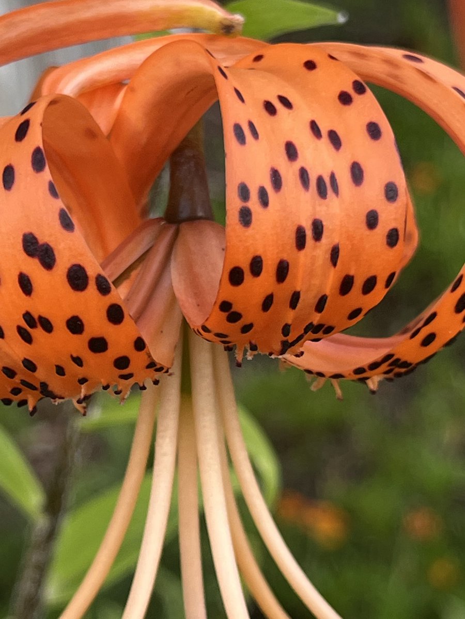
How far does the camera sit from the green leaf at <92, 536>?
Roughly 0.211 m from the viewpoint.

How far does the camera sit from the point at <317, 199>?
Roughly 0.124 m from the viewpoint.

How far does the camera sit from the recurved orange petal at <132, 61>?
Roughly 0.139 m from the viewpoint.

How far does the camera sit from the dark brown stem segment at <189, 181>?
Roughly 0.145 m from the viewpoint.

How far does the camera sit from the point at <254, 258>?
Roughly 0.124 m from the viewpoint.

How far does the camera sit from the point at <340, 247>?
Roughly 0.128 m from the viewpoint.

